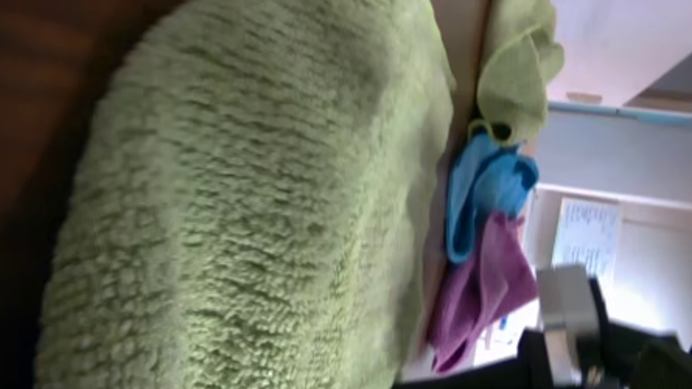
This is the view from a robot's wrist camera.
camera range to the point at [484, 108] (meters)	0.444
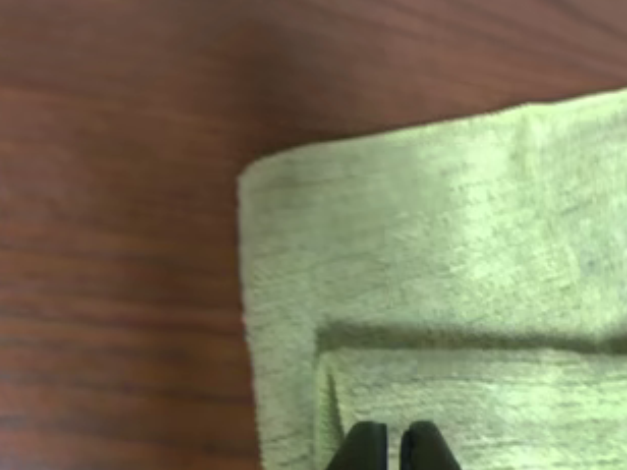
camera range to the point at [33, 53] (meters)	0.239
